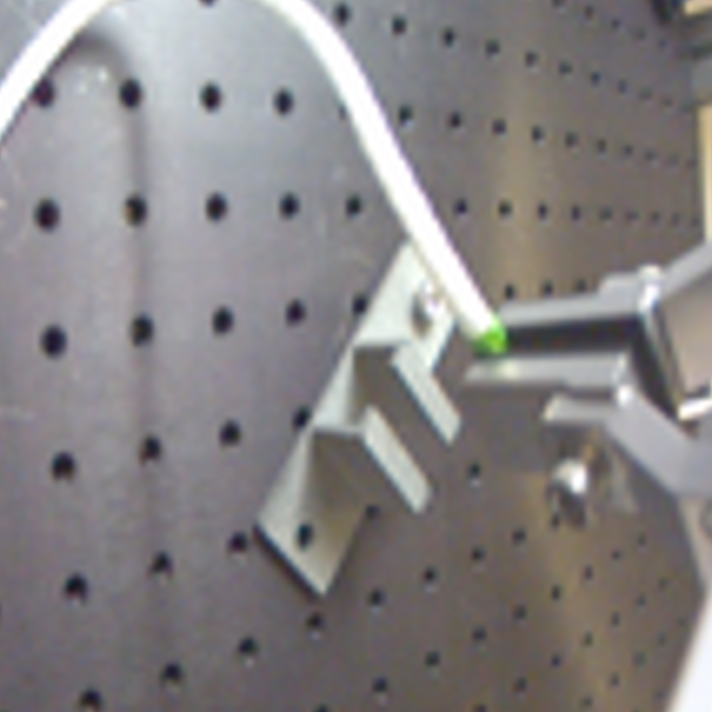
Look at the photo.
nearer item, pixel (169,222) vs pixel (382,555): Pixel (169,222)
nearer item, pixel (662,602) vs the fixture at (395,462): The fixture at (395,462)
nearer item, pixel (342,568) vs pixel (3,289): Pixel (3,289)
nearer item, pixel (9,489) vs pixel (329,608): Pixel (9,489)
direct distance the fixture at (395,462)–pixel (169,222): 8.2 centimeters
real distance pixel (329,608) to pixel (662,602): 23.0 centimeters
